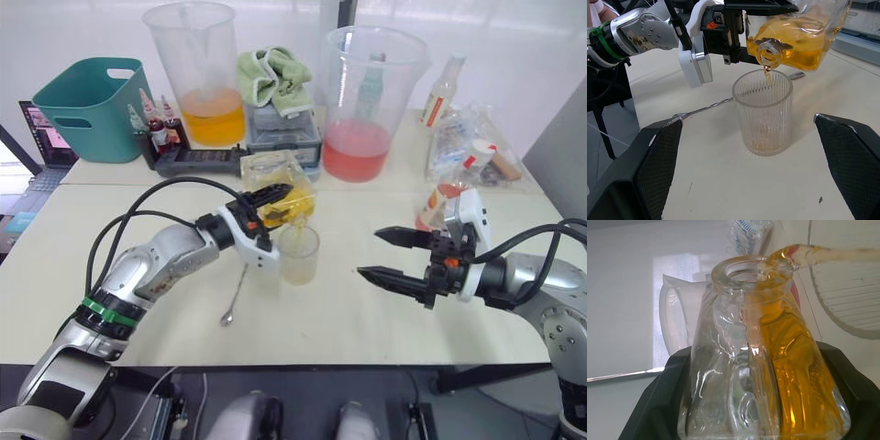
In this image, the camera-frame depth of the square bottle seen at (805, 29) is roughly 7.4 inches.
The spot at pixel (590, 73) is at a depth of 11.9 inches.
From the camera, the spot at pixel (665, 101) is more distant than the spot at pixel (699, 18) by 6.2 inches.
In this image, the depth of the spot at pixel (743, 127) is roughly 9.6 inches.
